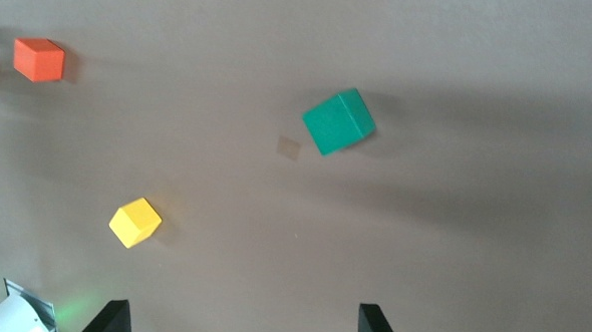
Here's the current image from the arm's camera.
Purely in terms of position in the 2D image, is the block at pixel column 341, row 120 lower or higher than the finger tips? higher
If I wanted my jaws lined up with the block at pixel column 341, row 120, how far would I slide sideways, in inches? right by 3.1 in
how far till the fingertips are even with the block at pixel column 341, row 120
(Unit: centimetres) about 22.3 cm
